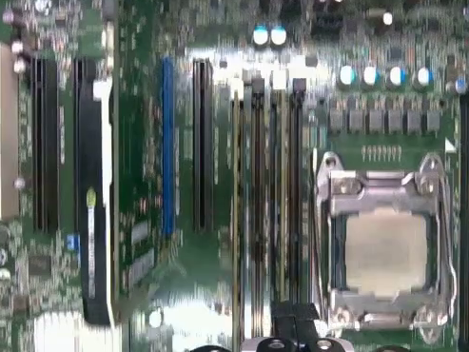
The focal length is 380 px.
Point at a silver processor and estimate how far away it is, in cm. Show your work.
Location: (384, 249)
Endpoints: (386, 208), (386, 297)
Apparent size = 297 - 208 = 89 px
True size ≈ 4.7 cm
Distance from the camera = focal length * true size / apparent size = 380 * 4.7 / 89 = 20.1 cm
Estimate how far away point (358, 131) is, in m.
0.201
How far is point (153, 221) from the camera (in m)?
0.170
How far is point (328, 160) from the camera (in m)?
0.202
